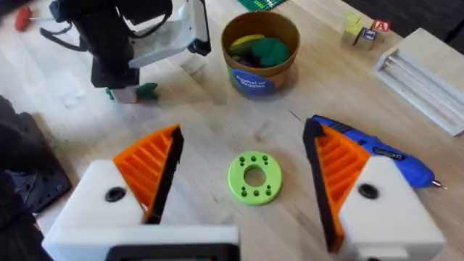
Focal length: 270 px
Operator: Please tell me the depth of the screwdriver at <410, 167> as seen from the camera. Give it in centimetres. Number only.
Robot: 40.6
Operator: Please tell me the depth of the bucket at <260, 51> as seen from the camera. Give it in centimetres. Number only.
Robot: 45.9
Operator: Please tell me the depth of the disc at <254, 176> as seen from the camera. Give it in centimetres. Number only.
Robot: 44.7
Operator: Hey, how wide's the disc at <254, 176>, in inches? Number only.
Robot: 3.4
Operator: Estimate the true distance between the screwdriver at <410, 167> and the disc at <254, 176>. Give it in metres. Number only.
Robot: 0.242
